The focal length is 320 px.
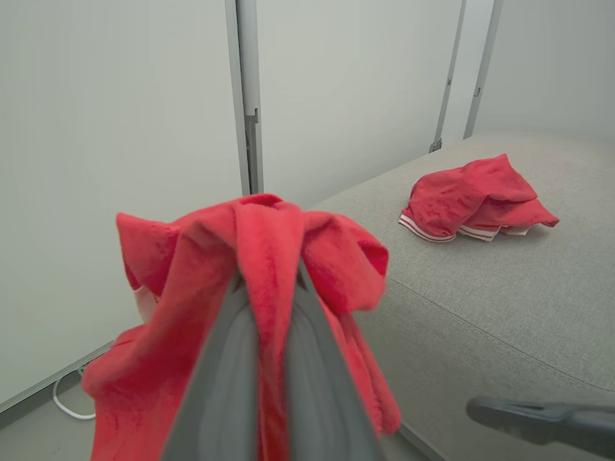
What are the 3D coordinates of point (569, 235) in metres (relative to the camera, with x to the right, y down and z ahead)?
(0.387, 0.008, 0.490)

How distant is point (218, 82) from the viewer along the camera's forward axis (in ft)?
2.047

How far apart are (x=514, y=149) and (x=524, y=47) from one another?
49.9cm

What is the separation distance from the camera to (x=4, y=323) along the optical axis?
0.481 m

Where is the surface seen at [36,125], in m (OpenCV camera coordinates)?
(-0.409, -0.159, 0.425)

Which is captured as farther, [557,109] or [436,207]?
[557,109]

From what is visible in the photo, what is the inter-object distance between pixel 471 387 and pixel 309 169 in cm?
68.3

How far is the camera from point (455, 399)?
402mm

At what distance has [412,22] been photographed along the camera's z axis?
3.206 ft

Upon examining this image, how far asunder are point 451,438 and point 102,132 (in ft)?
2.288

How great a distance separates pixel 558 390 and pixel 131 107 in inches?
27.61

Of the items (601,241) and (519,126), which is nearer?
(601,241)

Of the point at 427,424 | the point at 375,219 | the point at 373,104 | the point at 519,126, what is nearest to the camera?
the point at 427,424

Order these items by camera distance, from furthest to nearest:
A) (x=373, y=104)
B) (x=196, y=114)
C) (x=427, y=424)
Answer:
(x=373, y=104)
(x=196, y=114)
(x=427, y=424)

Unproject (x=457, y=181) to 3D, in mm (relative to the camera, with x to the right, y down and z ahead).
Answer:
(207, -69, 454)

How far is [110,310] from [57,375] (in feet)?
0.531

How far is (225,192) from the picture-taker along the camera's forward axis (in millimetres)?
738

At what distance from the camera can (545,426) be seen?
4.99 inches

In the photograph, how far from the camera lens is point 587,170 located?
72.5cm

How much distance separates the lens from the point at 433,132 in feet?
4.456

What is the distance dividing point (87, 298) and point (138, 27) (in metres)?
0.507

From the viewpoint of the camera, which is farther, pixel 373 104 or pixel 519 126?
pixel 519 126

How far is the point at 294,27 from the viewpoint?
0.700 meters
